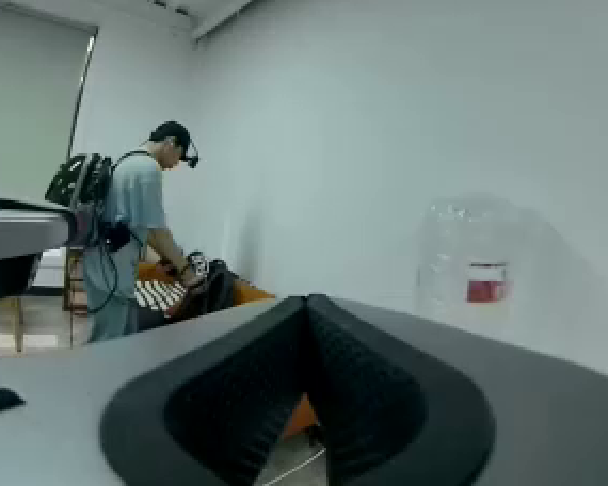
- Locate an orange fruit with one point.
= No orange fruit in view.
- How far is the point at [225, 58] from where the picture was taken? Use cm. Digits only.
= 225
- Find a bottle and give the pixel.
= [474, 258]
